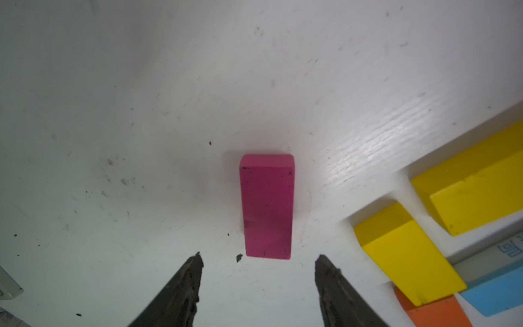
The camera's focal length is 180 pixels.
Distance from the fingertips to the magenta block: 3 cm.
